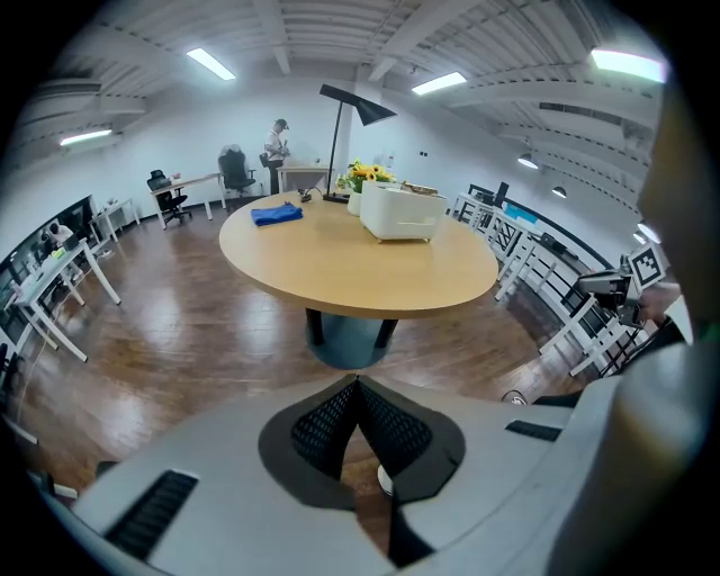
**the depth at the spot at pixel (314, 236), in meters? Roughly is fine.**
0.39

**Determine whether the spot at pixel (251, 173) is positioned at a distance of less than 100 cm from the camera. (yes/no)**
No.

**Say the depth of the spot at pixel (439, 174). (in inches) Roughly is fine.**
132

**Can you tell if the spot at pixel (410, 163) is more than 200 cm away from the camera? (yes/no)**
Yes.

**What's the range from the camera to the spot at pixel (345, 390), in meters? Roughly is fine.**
0.09

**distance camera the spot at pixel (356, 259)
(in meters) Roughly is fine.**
0.33

